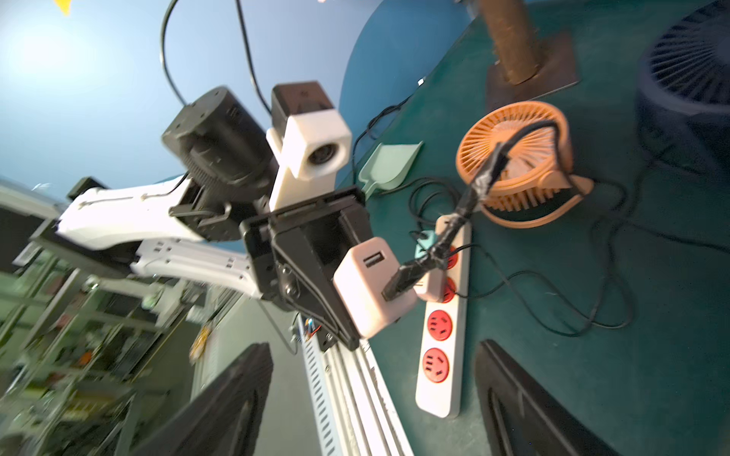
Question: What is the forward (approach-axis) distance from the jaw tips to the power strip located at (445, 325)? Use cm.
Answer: Roughly 18.4 cm.

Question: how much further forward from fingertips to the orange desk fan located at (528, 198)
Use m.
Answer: Roughly 0.241 m.

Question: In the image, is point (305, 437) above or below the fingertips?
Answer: Below.

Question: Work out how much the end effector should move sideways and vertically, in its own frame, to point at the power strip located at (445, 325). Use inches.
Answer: Right by 4.0 in, then down by 7.3 in.

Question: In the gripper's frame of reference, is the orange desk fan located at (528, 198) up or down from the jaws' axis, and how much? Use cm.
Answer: Down by 3.9 cm.

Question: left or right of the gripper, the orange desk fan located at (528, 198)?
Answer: Right.

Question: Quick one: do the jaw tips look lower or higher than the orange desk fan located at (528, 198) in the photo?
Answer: Lower.

